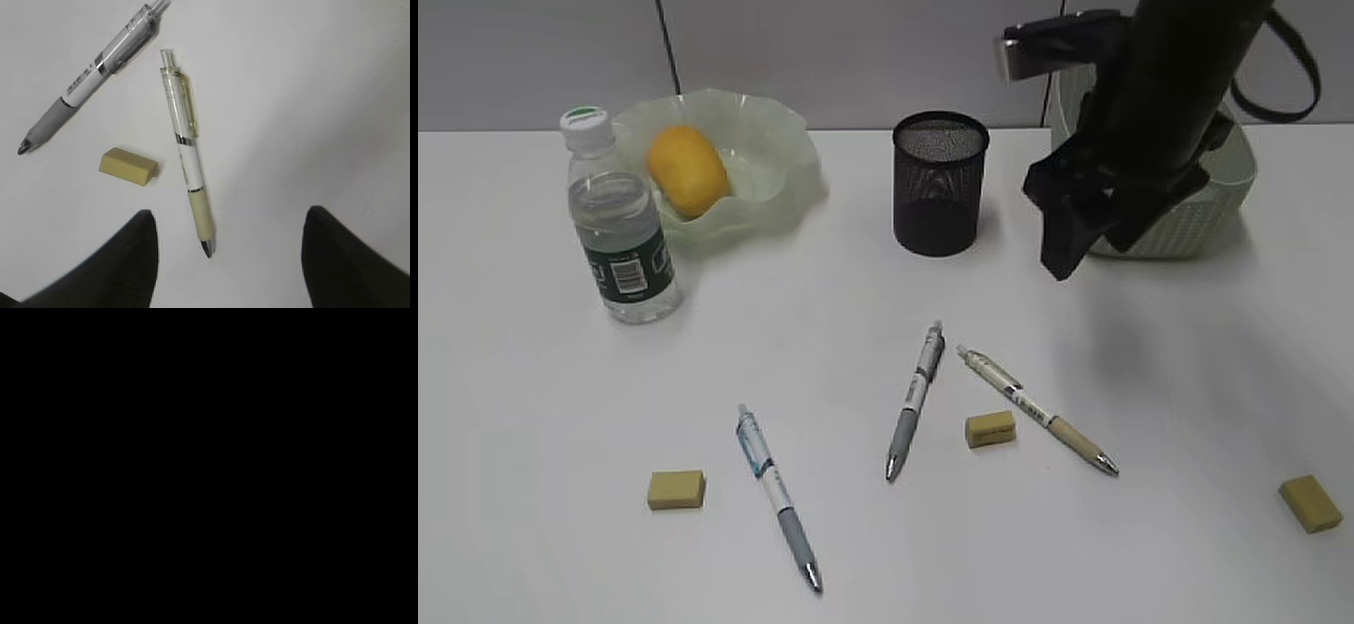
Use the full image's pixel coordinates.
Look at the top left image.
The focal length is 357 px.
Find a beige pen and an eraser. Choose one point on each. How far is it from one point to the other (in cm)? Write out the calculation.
Beige pen: pixel (187, 149), depth ≈ 23.9 cm
Eraser: pixel (129, 165), depth ≈ 23.3 cm
Gap in the image plane ≈ 3.8 cm
Depth gap = 23.9 - 23.3 = 0.6 cm
Total distance = √(gap in the image plane² + depth gap²) = √(3.8² + 0.6²) = 3.8 cm
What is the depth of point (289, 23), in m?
0.221
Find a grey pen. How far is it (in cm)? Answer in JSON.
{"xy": [91, 77], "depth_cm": 22.9}
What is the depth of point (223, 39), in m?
0.226
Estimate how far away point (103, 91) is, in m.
0.241
